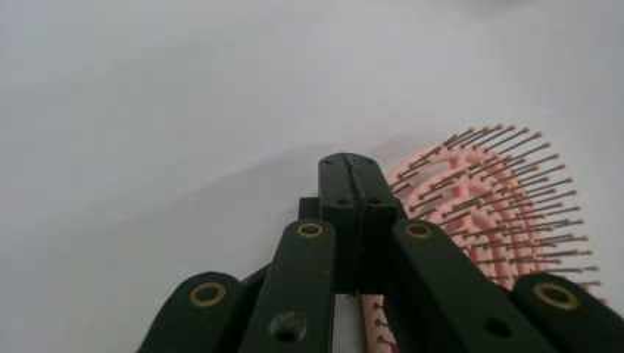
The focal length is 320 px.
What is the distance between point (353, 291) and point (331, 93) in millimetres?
83

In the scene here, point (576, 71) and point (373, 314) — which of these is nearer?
point (373, 314)

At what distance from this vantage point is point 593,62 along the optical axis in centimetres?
16.9

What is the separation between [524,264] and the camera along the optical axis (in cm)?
10.4

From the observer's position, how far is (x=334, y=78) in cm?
13.7

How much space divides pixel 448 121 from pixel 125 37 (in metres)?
0.138

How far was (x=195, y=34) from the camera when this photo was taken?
13.1cm

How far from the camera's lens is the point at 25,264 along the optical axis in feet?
0.313

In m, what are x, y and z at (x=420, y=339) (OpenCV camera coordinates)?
(0.022, 0.033, 0.065)

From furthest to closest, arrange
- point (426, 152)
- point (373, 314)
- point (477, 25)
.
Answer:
point (477, 25) → point (426, 152) → point (373, 314)

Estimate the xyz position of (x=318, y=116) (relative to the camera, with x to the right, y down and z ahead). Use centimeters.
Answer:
(0.3, -2.4, 12.9)

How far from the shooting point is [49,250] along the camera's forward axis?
0.320ft

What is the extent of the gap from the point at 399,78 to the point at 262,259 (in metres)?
0.097

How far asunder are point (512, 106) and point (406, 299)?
0.406 ft

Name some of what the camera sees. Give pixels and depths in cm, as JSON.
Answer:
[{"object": "brush bristles", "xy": [502, 199], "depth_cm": 10.8}]

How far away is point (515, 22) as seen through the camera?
0.169 metres

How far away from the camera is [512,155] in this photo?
0.140 metres
